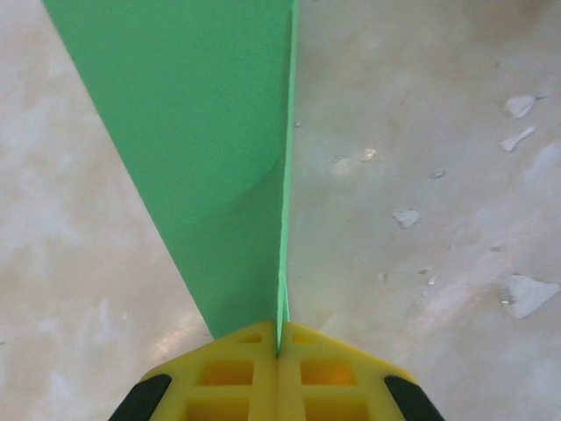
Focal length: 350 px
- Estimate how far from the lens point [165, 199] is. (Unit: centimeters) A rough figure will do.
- Somewhere near 11 cm.
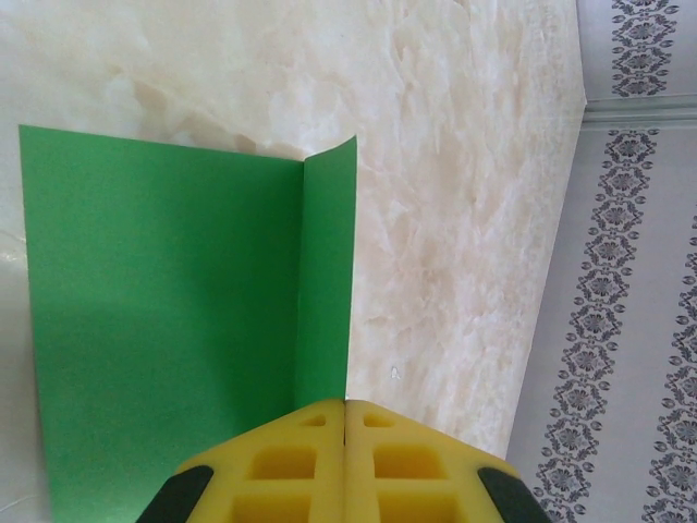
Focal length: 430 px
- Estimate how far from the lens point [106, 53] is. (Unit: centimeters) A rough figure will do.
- Somewhere near 11 cm.
